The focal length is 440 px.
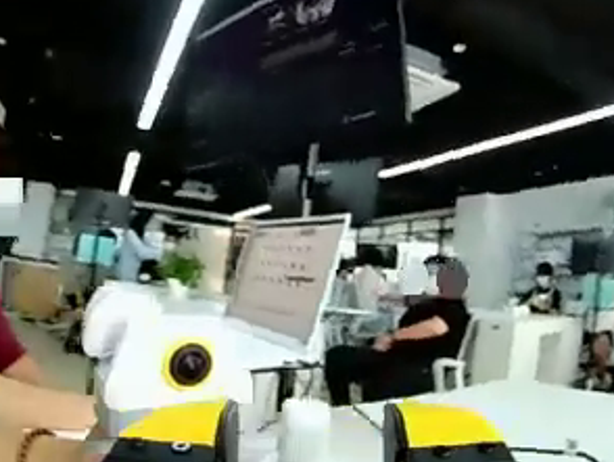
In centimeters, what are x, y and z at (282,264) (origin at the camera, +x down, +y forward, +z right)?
(6.4, 84.5, -4.6)

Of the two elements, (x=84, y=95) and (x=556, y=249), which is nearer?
(x=84, y=95)

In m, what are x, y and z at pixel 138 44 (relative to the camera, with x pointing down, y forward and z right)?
(-1.607, 3.427, -1.482)

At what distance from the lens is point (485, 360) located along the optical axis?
3159 mm

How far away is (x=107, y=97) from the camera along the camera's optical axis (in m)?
4.344

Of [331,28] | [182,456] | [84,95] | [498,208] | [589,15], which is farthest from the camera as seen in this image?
[498,208]

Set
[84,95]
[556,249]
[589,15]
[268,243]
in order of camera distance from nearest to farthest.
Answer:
1. [268,243]
2. [589,15]
3. [84,95]
4. [556,249]

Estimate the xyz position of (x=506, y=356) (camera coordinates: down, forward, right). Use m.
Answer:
(0.972, 3.029, 1.505)

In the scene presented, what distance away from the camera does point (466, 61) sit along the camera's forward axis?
11.073 feet

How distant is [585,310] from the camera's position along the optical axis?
137.95 inches

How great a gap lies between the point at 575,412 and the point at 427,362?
5.206 feet

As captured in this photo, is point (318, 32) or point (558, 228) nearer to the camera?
point (318, 32)

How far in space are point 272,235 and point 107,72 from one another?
382.5 cm

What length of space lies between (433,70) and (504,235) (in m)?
3.244

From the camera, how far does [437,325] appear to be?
2360 mm

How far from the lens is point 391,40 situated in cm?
64.8

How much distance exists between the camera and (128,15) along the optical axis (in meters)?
3.008

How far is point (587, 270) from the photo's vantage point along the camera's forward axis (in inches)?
131.97

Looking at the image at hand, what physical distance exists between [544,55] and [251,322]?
3.441 meters

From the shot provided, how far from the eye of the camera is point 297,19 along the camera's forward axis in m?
0.786

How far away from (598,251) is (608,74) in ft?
5.248

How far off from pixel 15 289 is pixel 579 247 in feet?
19.489
